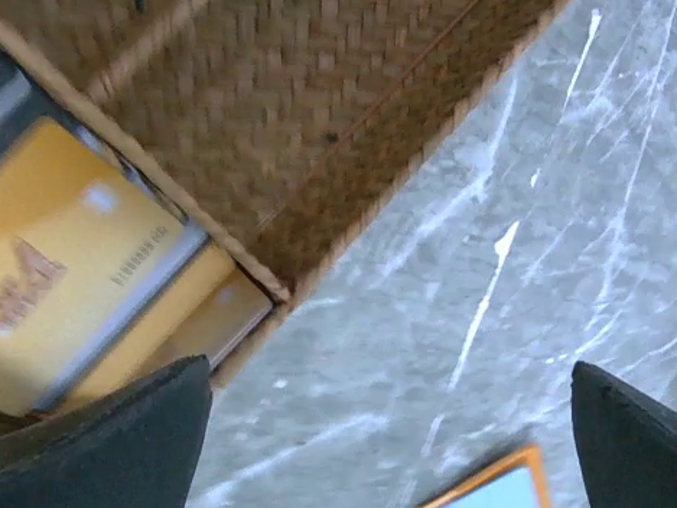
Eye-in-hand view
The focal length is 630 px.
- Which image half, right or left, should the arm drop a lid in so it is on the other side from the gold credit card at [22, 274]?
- Right
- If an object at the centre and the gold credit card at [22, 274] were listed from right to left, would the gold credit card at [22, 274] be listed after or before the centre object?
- After
